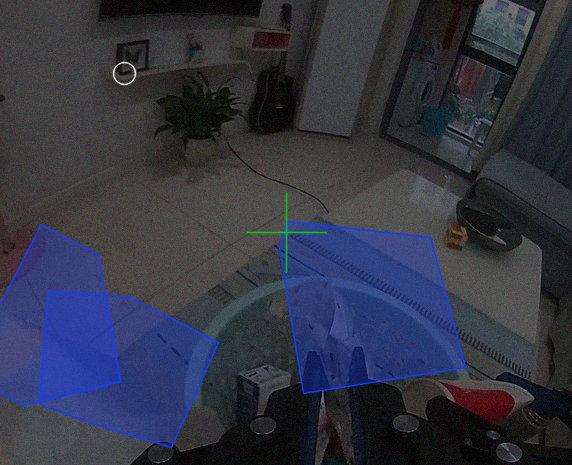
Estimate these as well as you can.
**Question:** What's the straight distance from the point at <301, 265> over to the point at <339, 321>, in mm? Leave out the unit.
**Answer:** 632

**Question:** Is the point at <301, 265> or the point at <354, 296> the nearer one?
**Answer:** point at <354, 296>

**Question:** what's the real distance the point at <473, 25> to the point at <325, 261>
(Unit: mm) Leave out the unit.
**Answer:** 3921

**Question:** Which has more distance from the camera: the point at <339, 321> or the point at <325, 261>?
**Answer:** point at <325, 261>

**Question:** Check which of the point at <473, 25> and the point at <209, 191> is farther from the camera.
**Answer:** point at <473, 25>

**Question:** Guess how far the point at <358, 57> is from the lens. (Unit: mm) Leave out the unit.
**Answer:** 2187

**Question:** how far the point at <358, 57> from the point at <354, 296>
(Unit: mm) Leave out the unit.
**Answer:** 2332

